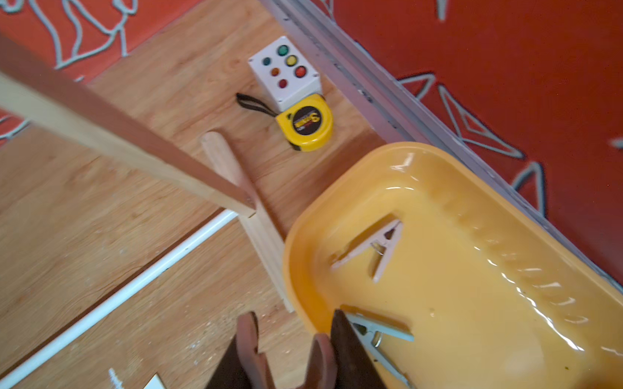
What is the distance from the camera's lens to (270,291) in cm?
25.8

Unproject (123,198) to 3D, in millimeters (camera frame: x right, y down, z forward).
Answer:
(-253, 5, 318)

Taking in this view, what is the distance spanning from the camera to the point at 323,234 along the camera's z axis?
0.250 metres

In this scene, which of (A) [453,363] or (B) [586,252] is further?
(B) [586,252]

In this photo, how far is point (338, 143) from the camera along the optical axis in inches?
11.48

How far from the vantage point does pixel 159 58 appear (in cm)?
38.0

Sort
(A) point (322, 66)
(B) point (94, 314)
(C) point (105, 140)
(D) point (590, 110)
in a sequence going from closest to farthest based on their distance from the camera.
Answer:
(C) point (105, 140) → (D) point (590, 110) → (B) point (94, 314) → (A) point (322, 66)

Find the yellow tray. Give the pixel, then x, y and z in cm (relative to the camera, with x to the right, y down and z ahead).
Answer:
(390, 150), at (6.5, -3.4, 20.9)

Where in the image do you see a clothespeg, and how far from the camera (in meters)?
(323, 354), 0.081 meters

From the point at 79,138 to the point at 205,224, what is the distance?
19.6 cm

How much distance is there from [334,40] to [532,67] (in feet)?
0.868

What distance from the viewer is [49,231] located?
32.1 centimetres

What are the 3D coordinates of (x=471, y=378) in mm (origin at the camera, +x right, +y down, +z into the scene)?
(127, 136, 213)

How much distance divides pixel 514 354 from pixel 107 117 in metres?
0.318

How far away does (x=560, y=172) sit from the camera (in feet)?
0.788

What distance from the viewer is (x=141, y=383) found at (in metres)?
0.253

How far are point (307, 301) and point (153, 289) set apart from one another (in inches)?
7.60

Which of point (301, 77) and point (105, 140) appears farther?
point (301, 77)

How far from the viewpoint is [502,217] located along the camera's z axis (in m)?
0.192
